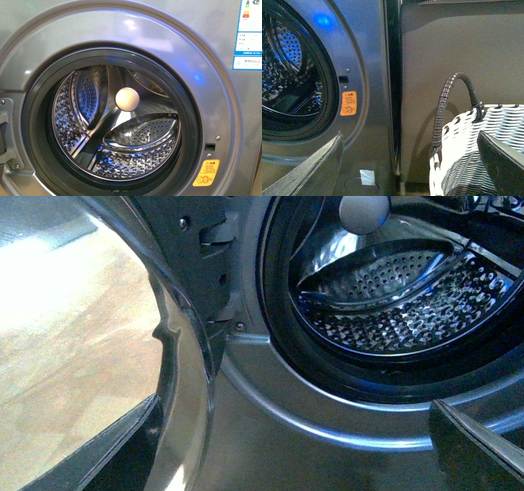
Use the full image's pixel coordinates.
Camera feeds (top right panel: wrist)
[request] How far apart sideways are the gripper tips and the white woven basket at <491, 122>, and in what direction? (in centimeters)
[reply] right by 18.9 centimetres
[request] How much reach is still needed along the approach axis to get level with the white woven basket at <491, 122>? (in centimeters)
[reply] ~18.3 centimetres
